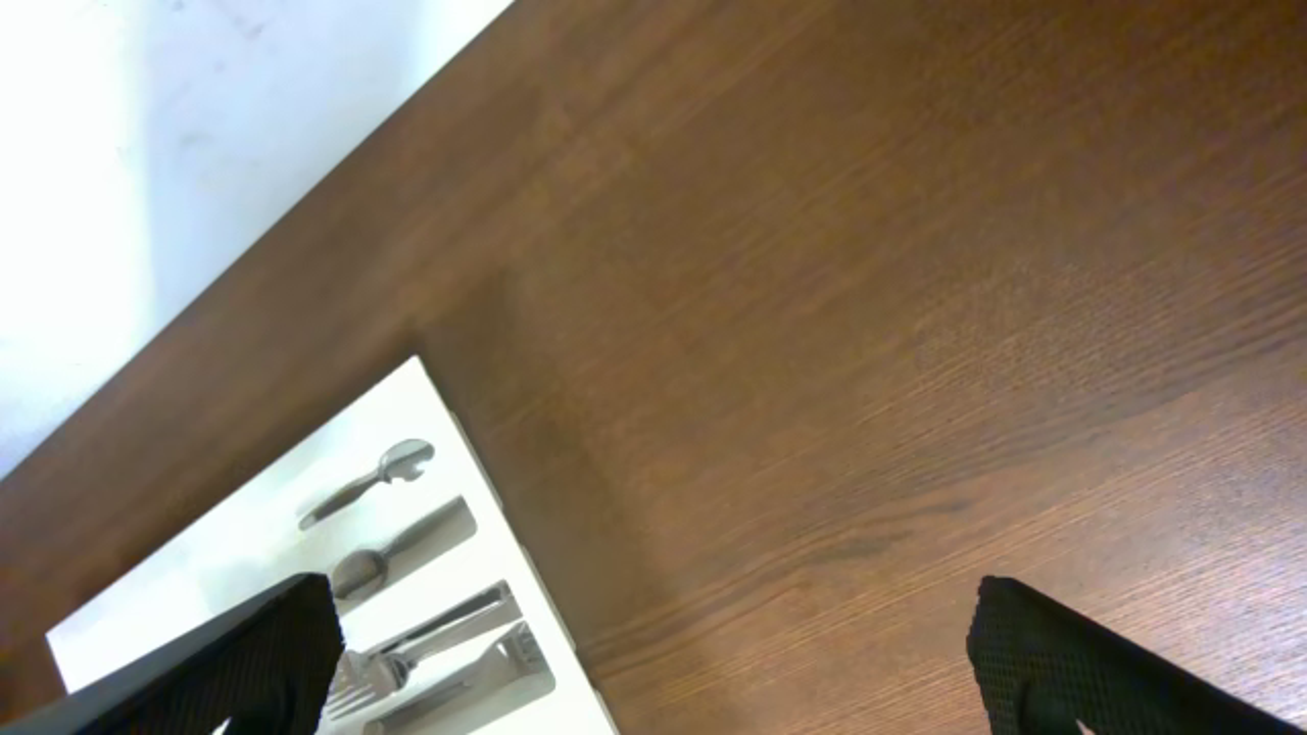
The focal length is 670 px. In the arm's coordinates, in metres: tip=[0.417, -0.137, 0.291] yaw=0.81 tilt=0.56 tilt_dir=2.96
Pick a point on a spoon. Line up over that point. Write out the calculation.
Spoon: pixel (401, 466)
Going straight down, the gripper lands at: (821, 441)
Offset right in the image ≈ -0.286 m
Offset up in the image ≈ -0.026 m
Image right, in the arm's axes = (cos(yaw), sin(yaw)) = (cos(0.81), sin(0.81)) = (0.689, 0.724)
Image up, in the arm's axes = (-sin(yaw), cos(yaw)) = (-0.724, 0.689)
Move = offset right × image right + offset up × image up = -0.286 × (0.689, 0.724) + (-0.026) × (-0.724, 0.689) = (-0.178, -0.225) m
Target = tip + move = (0.417, -0.137) + (-0.178, -0.225) = (0.239, -0.362) m
Distance to move = √((-0.178)² + (-0.225)²) = 0.287 m
Lined up to begin with (within 0.02 m)? 0.287 ≥ 0.02, so no
